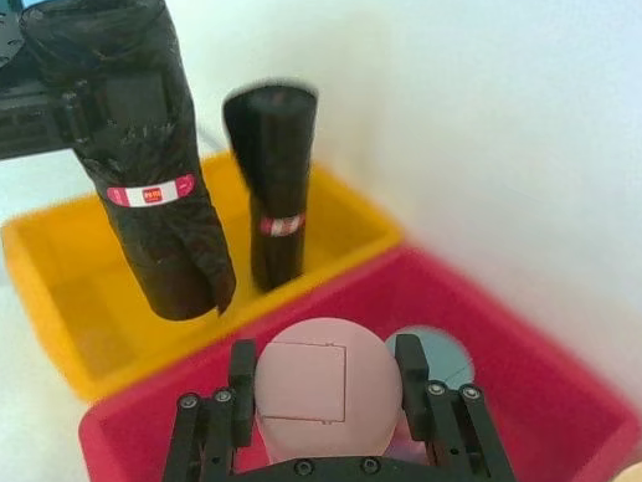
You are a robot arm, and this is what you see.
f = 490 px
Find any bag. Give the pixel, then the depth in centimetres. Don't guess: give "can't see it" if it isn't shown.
(x=150, y=160), 19.2 cm
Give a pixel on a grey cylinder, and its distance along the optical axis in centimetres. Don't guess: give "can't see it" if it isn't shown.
(x=440, y=354), 25.9 cm
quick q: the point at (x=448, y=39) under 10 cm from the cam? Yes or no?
No.
